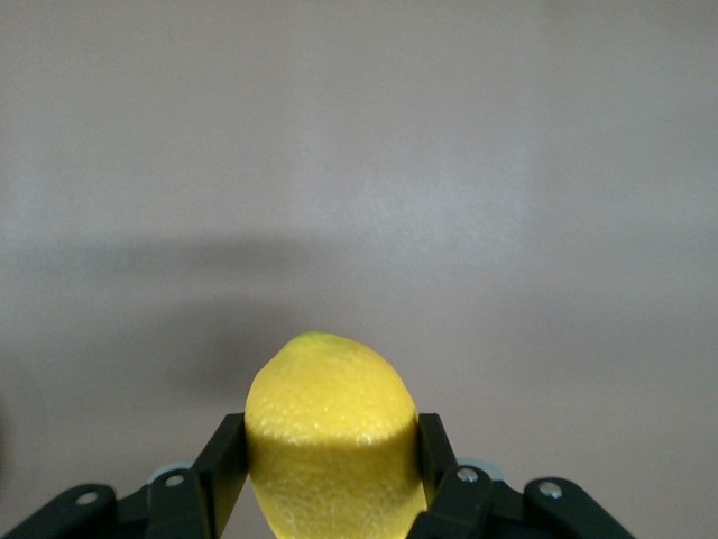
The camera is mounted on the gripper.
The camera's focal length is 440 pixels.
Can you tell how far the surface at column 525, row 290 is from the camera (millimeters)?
It's 365 millimeters away.
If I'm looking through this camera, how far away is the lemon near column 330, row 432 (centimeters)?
It's 13.4 centimeters away.
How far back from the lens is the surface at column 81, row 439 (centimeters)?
Depth: 35.4 centimeters.
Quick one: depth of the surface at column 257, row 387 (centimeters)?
It's 15.3 centimeters away.
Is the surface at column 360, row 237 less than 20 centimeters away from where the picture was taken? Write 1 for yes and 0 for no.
0
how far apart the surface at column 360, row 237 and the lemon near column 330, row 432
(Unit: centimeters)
Approximately 23.6 centimeters.
